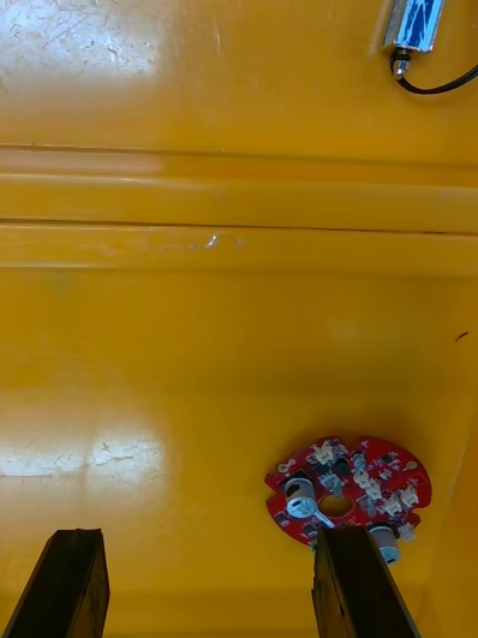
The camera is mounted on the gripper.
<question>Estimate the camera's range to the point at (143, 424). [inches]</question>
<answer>Approx. 9.9 in.</answer>
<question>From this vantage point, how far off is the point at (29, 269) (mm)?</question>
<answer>Approx. 156 mm.</answer>
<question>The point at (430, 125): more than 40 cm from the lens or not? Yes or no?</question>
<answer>No.</answer>
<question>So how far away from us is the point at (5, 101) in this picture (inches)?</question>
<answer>Approx. 7.5 in.</answer>
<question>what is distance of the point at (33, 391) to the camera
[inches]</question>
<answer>Approx. 9.4 in.</answer>
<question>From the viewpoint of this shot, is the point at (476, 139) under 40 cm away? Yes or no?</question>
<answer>Yes.</answer>
